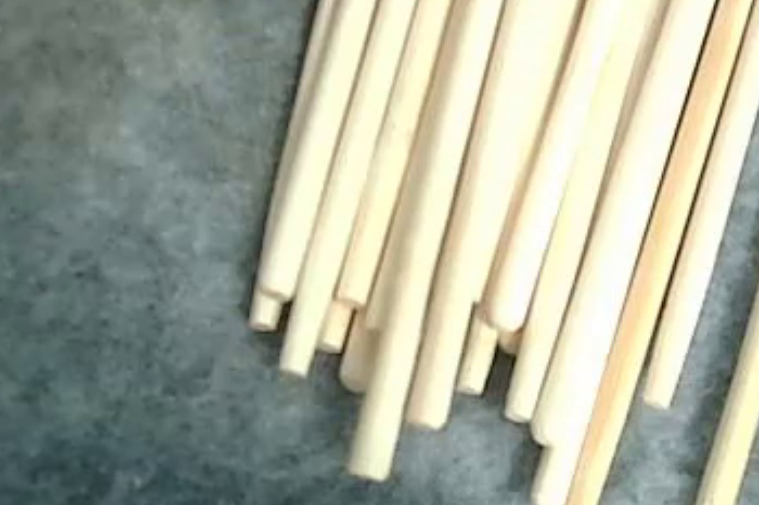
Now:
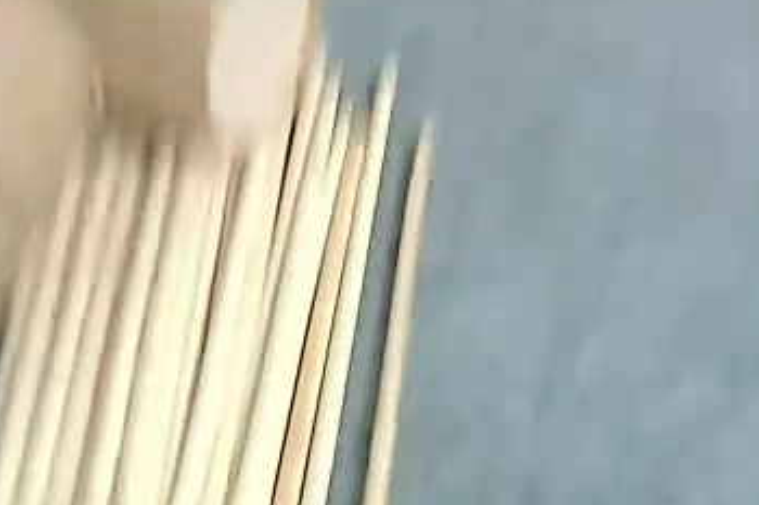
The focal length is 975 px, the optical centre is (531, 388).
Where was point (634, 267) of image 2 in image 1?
out of view
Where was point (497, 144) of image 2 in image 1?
out of view
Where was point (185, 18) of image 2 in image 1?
out of view
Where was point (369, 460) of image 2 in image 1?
out of view
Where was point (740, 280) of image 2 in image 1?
out of view
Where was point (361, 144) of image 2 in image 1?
out of view
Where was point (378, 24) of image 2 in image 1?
out of view
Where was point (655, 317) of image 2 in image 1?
out of view
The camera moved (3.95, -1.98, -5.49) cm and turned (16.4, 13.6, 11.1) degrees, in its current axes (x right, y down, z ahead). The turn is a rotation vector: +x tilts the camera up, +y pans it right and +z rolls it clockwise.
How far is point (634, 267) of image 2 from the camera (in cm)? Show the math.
In image 1: out of view, so can't triangulate
Estimated depth ≈ 31.0 cm
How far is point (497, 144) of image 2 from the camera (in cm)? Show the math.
In image 1: out of view, so can't triangulate
Estimated depth ≈ 32.2 cm
